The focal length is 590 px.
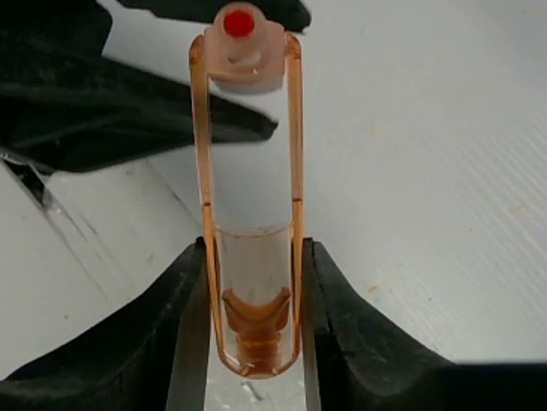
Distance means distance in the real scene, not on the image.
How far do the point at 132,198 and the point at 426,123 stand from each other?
23.3 centimetres

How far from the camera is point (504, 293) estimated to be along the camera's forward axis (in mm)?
372

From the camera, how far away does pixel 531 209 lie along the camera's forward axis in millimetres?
359

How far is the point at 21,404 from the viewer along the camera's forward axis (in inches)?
1.71

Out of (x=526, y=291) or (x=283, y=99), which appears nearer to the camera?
(x=283, y=99)

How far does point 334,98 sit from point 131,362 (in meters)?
0.338

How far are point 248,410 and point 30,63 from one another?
1.187ft

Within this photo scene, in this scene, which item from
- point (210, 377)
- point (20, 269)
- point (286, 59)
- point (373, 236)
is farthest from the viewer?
point (20, 269)

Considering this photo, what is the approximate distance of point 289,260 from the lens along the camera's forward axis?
14.9cm

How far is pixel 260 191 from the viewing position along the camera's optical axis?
148 mm

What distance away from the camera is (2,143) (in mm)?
182

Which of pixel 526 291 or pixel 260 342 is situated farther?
pixel 526 291

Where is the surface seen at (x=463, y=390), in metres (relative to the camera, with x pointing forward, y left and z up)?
(0.033, -0.011, -0.010)

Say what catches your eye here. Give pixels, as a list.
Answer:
- clear orange pen cap (251, 329)

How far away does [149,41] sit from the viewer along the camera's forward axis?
0.446m

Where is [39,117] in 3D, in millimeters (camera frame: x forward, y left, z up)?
(179, 71, 27)

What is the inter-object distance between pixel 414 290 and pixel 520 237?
0.076 metres

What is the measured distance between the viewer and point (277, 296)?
148 millimetres
